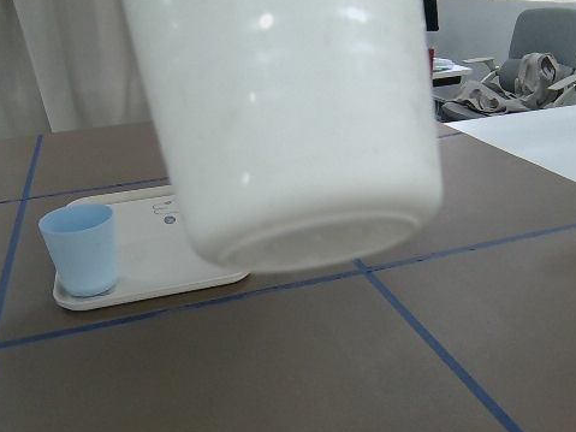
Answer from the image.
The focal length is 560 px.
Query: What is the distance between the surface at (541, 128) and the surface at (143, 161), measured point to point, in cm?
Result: 102.1 cm
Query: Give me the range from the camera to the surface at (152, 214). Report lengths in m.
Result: 0.800 m
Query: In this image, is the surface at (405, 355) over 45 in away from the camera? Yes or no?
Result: no
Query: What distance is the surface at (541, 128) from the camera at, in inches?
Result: 57.2 in
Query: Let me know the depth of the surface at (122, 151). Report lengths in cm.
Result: 108.9 cm
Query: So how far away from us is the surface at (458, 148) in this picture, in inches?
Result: 39.7 in
